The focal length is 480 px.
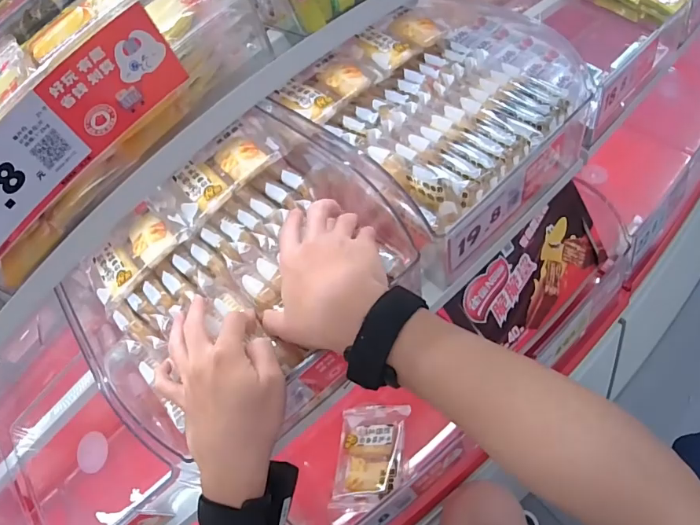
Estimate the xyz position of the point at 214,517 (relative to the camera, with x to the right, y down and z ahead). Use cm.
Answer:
(-8.6, 16.5, 27.4)

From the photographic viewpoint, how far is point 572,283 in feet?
1.780

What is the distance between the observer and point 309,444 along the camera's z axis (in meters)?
0.756

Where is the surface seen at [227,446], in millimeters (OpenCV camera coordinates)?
(-80, 120, 294)

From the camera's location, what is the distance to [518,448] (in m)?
0.234

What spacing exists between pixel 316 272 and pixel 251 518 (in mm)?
171

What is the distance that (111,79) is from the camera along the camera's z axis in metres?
0.220

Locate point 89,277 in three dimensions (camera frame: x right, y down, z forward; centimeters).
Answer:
(-26.1, 0.8, 43.7)

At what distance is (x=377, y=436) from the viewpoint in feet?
1.805

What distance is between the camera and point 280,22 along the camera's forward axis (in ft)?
1.037

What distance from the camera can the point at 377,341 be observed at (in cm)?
27.5

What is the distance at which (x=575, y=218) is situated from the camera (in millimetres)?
523

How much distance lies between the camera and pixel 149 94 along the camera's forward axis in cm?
24.1
